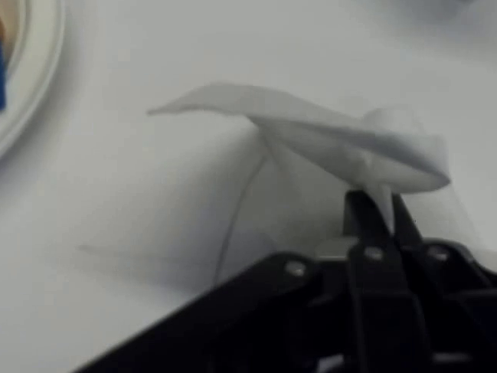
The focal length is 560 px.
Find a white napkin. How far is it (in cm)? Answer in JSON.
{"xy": [311, 126], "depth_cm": 16.9}
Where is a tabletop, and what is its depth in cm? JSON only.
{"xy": [172, 11], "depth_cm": 21.2}
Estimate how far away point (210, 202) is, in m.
0.183
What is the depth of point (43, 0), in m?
0.186
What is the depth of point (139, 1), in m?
0.212
